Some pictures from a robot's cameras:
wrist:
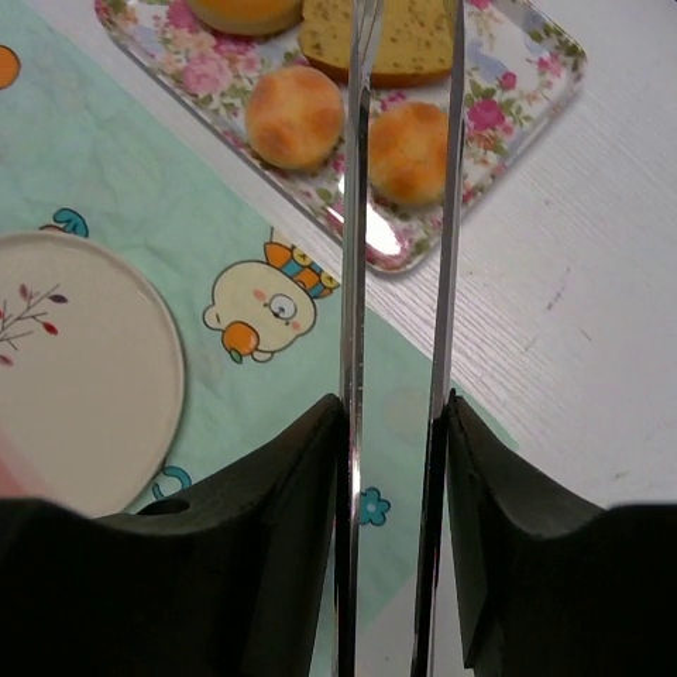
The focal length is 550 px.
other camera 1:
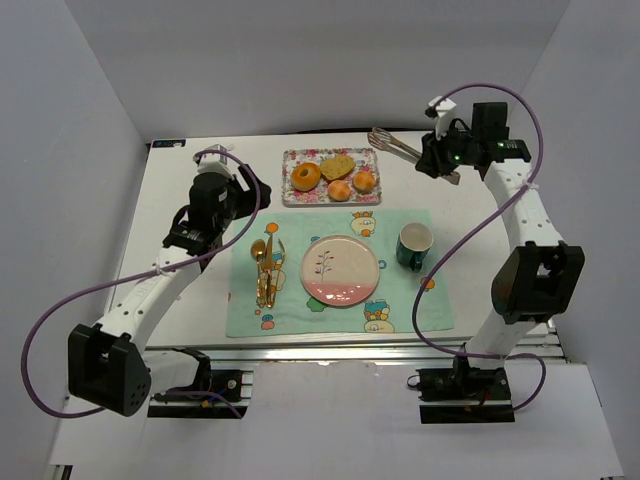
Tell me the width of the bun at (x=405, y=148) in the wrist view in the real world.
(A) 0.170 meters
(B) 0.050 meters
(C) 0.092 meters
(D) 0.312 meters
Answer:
(B)
